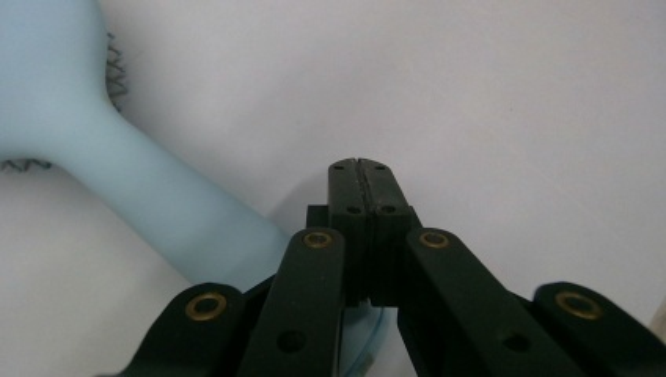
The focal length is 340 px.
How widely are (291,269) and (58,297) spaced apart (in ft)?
0.30

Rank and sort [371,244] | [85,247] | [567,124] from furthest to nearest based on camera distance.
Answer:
[567,124], [85,247], [371,244]

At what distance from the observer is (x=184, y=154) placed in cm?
12.1

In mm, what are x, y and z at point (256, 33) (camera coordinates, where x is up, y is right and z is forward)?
(61, -30, 135)

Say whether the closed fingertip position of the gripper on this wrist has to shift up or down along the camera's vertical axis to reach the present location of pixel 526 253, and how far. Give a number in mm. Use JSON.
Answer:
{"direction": "down", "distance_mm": 21}

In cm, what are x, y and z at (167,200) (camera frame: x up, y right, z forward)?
(-0.3, -5.0, 10.2)

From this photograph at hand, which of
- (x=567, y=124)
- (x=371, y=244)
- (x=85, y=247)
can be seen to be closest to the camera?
(x=371, y=244)

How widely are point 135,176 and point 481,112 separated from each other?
0.12 m

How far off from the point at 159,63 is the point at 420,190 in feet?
0.36

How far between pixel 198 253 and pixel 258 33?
0.290 ft

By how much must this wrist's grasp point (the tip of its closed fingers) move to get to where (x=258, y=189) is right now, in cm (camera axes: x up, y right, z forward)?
(0.2, -3.6, 0.7)

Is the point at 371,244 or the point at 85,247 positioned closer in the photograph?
the point at 371,244

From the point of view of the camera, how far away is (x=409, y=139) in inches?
5.00

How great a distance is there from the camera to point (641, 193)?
0.13 meters

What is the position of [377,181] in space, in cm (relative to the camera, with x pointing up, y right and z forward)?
(0.2, 1.2, 9.2)

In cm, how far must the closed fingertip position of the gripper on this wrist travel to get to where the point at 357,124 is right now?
3.0

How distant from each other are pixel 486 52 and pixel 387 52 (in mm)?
41

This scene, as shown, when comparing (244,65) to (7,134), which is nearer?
(7,134)

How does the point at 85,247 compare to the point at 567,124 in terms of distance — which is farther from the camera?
the point at 567,124

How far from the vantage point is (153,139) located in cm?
12.2

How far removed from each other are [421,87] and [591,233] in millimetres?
82

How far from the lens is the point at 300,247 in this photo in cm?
7.1

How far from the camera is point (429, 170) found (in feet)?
0.41

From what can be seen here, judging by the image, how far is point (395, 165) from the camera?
0.407 feet

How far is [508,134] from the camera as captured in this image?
130 millimetres

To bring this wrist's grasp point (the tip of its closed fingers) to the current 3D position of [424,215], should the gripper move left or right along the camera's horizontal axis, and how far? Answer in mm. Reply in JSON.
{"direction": "right", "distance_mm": 23}

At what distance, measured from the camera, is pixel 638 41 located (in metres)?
0.14
